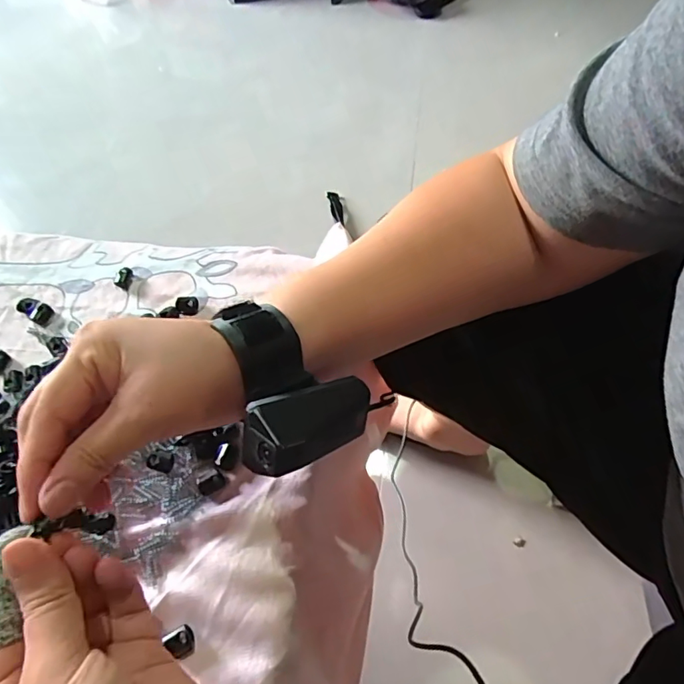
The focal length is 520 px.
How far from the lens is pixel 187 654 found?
0.275 meters

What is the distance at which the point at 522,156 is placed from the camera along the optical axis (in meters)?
0.304

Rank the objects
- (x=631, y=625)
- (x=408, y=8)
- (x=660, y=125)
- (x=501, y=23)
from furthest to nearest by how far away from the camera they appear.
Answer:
1. (x=501, y=23)
2. (x=408, y=8)
3. (x=631, y=625)
4. (x=660, y=125)

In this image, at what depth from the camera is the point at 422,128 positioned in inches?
56.22

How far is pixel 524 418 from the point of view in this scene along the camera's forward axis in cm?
45.0

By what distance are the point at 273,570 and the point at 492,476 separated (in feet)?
1.837

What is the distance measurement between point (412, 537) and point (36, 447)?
0.616 metres

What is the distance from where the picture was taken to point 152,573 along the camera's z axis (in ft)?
0.963

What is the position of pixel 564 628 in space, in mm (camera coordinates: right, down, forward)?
(280, 360, 665)

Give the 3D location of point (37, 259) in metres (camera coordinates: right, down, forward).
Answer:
(-0.241, -0.065, 0.405)

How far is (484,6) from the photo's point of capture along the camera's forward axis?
57.10 inches

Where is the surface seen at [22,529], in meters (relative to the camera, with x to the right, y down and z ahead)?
(-0.140, 0.082, 0.228)

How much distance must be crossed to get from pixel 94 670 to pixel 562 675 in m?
0.628

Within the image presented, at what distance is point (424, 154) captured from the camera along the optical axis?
1.464 m

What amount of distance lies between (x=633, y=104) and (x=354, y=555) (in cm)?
33.5

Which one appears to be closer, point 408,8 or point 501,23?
point 408,8

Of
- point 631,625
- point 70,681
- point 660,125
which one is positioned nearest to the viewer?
point 70,681

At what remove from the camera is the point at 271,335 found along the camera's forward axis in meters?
0.257

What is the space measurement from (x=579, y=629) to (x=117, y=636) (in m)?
0.619

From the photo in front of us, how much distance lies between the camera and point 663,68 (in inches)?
8.61

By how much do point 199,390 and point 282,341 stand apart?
1.84 inches

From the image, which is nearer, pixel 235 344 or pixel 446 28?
pixel 235 344

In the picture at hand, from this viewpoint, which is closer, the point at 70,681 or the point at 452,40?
the point at 70,681
